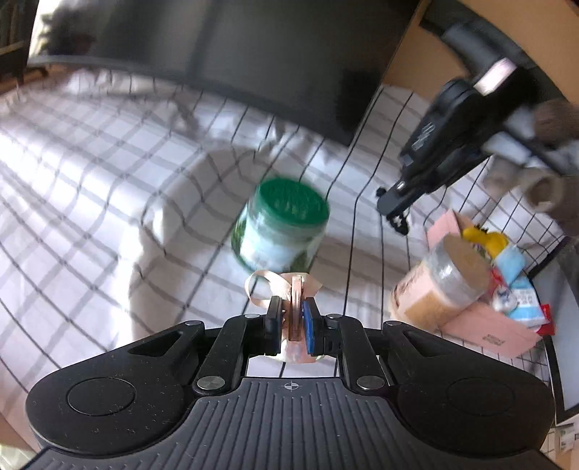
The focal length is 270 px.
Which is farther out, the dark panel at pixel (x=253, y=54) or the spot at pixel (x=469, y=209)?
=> spot at pixel (x=469, y=209)
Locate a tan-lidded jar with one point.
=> (x=439, y=285)
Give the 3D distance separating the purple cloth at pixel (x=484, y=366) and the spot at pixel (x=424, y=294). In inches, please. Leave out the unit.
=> Not in view.
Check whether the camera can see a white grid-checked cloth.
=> Yes.
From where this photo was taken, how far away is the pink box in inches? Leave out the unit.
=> 10.3
